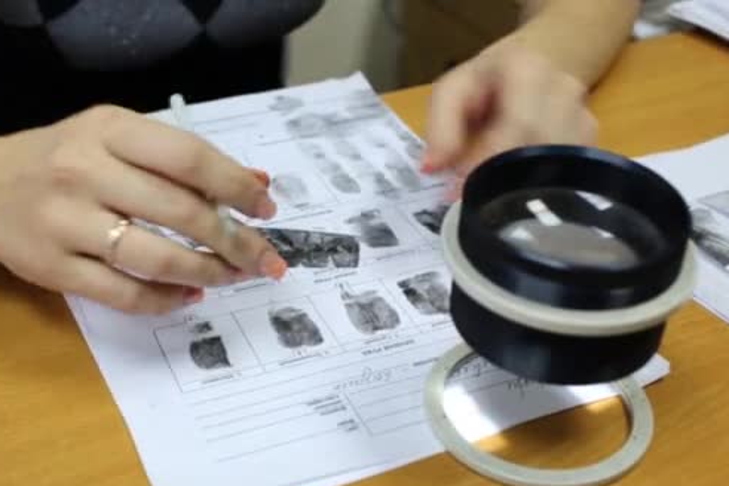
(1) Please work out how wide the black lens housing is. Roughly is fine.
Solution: 9 cm, roughly.
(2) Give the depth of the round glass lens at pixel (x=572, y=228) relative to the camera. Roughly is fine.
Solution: Roughly 57 cm.
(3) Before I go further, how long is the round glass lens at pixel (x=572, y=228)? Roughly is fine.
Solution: Maybe 7 cm.
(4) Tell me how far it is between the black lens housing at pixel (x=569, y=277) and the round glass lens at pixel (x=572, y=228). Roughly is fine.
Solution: 4 cm
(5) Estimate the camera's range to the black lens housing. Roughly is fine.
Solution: It's 53 cm away.
